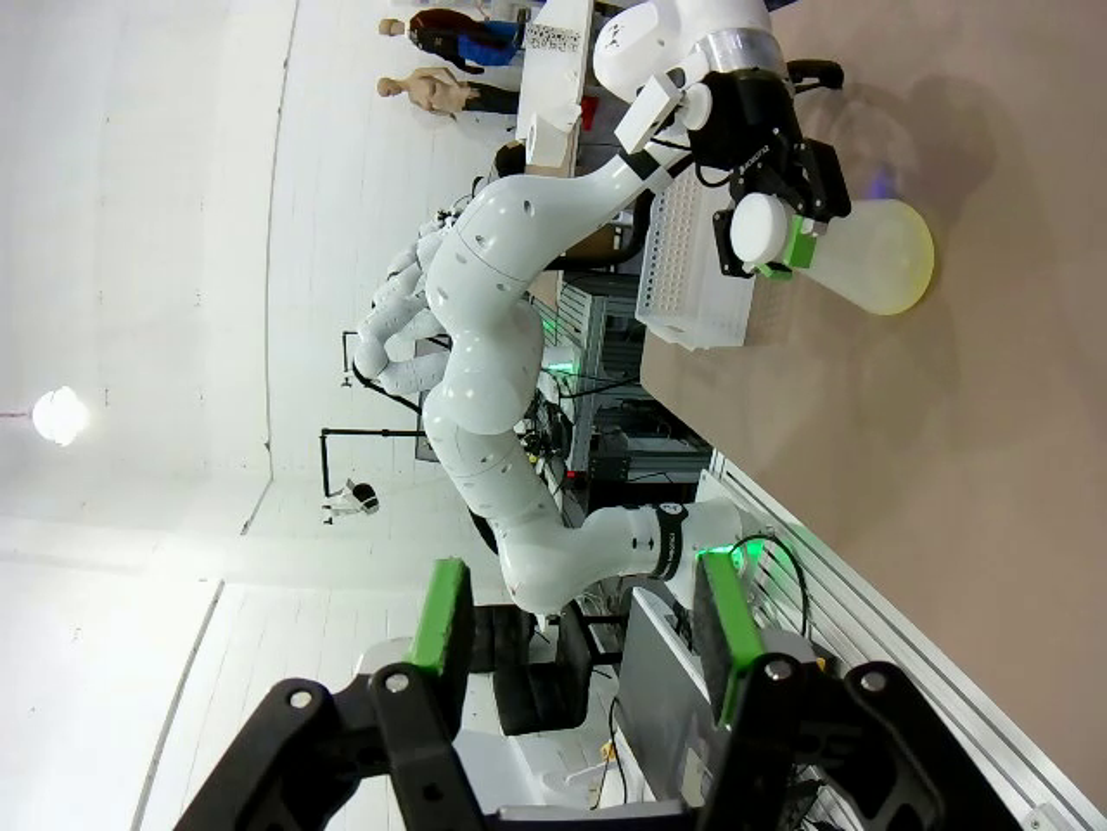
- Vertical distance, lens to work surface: 41.9 cm
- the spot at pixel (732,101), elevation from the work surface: 18.6 cm
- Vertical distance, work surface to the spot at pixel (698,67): 20.3 cm
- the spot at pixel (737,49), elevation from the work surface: 17.9 cm
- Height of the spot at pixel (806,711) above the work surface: 34.8 cm
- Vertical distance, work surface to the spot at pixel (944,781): 33.8 cm
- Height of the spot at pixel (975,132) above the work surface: 0.0 cm
